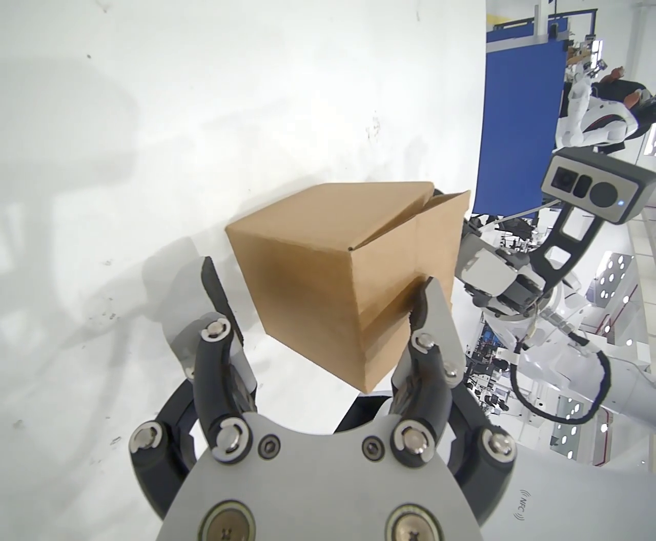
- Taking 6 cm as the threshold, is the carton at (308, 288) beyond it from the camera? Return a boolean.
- true
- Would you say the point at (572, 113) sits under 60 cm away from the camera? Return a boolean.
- false
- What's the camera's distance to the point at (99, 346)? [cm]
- 9.8 cm
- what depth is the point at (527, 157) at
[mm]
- 859 mm
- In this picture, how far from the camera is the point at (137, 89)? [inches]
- 3.5 in
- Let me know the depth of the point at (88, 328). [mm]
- 94 mm
